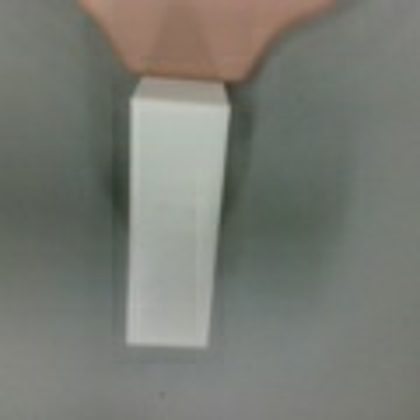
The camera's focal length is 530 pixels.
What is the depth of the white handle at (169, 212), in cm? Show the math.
Physical size ~ 1.8 cm
Endpoints: (132, 211), (219, 215)
Size in the image = sqrt((219 - 132)**2 + (215 - 211)**2) = 87 px
Depth = focal length * physical size / size in the image = 530 * 1.8 / 87 = 11.0 cm
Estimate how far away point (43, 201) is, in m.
0.15
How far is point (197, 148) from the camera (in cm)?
10.6
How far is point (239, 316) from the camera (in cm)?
17.1
